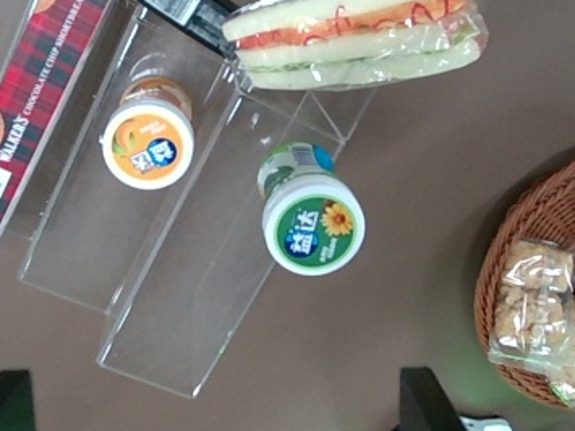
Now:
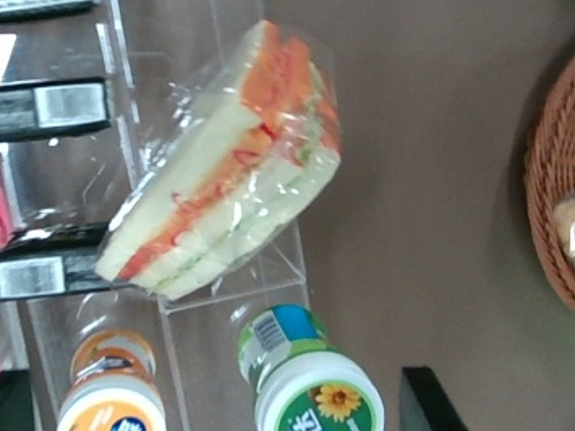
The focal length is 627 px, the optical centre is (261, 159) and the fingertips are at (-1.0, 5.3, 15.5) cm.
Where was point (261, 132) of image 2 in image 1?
[443, 3]
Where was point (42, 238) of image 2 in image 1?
out of view
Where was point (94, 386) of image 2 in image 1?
[162, 104]
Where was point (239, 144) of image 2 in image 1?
[424, 1]
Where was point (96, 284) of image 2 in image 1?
[210, 38]
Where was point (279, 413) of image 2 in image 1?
[296, 200]
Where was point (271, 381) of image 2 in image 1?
[304, 178]
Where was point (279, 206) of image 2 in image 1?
[399, 64]
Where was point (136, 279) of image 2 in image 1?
[245, 53]
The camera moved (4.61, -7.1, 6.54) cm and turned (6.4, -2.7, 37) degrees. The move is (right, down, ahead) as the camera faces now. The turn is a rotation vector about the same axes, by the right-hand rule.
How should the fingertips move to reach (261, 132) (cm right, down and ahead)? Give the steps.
Match in image 1: (443, 3)
Lens distortion: small
With the camera's turn undone = (443, 3) rotated by (-6.4, 2.7, -37) degrees = (360, -15)
Disparity in y = -15 − 132 = -147 px
Pixels from centre = -15 − 159 = -174 px
Depth = (focal length × move down − pixels from centre × move ahead) ÷ disparity = (627 × (-7.1) − (-174) × 6.54) ÷ (-147) = (-4451.7 − (-1137.96)) ÷ (-147) = -3313.74 ÷ (-147) = 22.5 cm
Right of the camera = (x − centre x) × depth ÷ focal length = (261 − 261) × 22.5 ÷ 627 = 0.0 cm
Down from the camera = (y − centre y) × depth ÷ focal length = (132 − 159) × 22.5 ÷ 627 = -1.0 cm
Offset = (right, down, depth) − fingertips = (0.0, -1.0, 22.5) − (-1.0, 5.3, 15.5) = (1.0, -6.3, 7.0) cm
Would the fingertips close on that exact spot? no
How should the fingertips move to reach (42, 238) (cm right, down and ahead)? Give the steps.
Match in image 1: out of view, so can't triangulate
Depth ≈ 33.3 cm
Right of the camera = (x − centre x) × depth ÷ focal length = (42 − 261) × 33.3 ÷ 627 = -11.6 cm
Down from the camera = (y − centre y) × depth ÷ focal length = (238 − 159) × 33.3 ÷ 627 = 4.2 cm
Offset = (right, down, depth) − fingertips = (-11.6, 4.2, 33.3) − (-1.0, 5.3, 15.5) = (-10.6, -1.1, 17.8) cm
Would the fingertips close on that exact spot? no
